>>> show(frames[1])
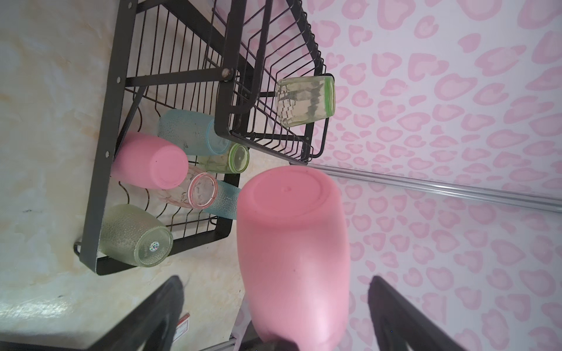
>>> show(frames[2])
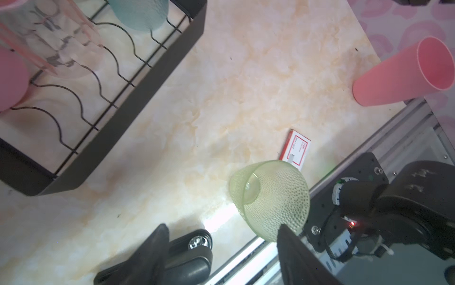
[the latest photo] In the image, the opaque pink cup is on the right.
